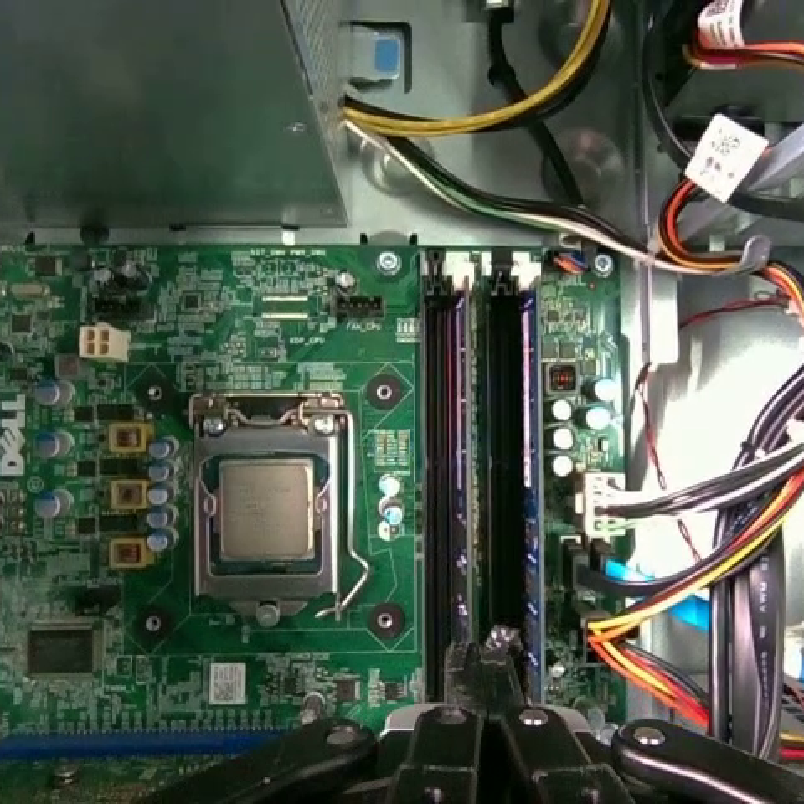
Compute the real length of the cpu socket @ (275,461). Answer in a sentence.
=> I make the cpu socket @ (275,461) about 0.074 metres.
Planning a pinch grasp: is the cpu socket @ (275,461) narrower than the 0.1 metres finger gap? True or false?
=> True.
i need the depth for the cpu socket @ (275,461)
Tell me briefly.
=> 0.215 metres.
